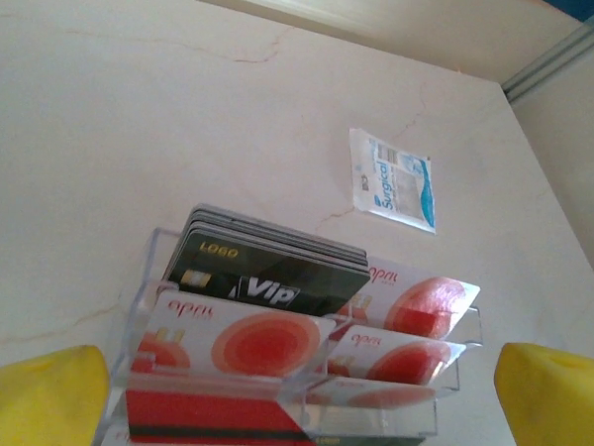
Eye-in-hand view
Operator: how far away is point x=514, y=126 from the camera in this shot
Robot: 62.3 cm
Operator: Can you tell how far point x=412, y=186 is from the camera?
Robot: 41.3 cm
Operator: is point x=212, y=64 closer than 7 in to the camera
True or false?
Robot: false
